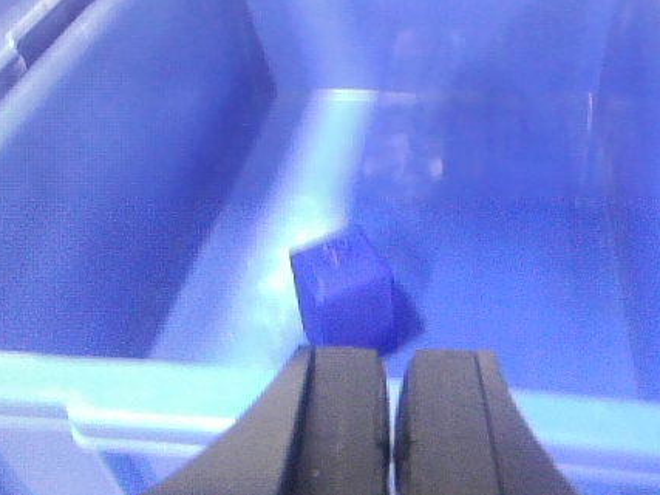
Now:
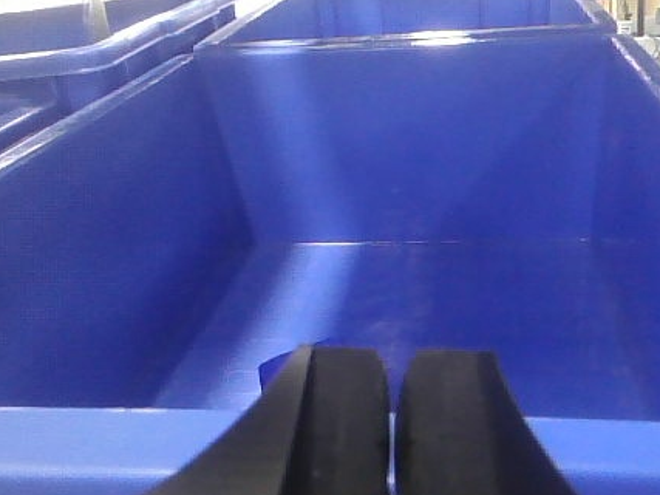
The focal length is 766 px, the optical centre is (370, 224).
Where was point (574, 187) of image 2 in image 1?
[586, 48]
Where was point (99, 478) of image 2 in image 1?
[187, 425]
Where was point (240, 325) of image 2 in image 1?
[267, 183]
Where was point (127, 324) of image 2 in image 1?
[168, 192]
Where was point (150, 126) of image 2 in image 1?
out of view
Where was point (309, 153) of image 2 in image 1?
[328, 7]
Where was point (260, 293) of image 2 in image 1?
[284, 148]
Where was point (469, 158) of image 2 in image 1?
[485, 16]
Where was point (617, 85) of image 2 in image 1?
out of view
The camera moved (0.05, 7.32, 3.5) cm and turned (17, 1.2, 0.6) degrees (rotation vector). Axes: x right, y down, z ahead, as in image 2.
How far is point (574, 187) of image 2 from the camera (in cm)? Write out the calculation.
Same point in image 1: (586, 48)
Lens distortion: small
Without the rotation = (586, 48) rotated by (-17, -1.2, -0.6) degrees = (563, 277)
Parallax in y = 277 - 187 = 90 px
Pixels from centre = 277 - 224 = 53 px
Depth = (focal length · move down - pixels from centre · move ahead) / parallax = (766 · 7.32 - 53 · 3.5) / 90 = (5607.12 - 185.5) / 90 = 5421.62 / 90 = 60.2 cm
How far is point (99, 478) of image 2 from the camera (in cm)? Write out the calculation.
Same point in image 1: (187, 425)
Lens distortion: small
Without the rotation = (187, 425) rotated by (-17, -1.2, -0.6) degrees = (147, 702)
Parallax in y = 702 - 478 = 224 px
Pixels from centre = 702 - 224 = 478 px
Depth = (focal length · move down - pixels from centre · move ahead) / parallax = (766 · 7.32 - 478 · 3.5) / 224 = (5607.12 - 1673) / 224 = 3934.12 / 224 = 17.6 cm
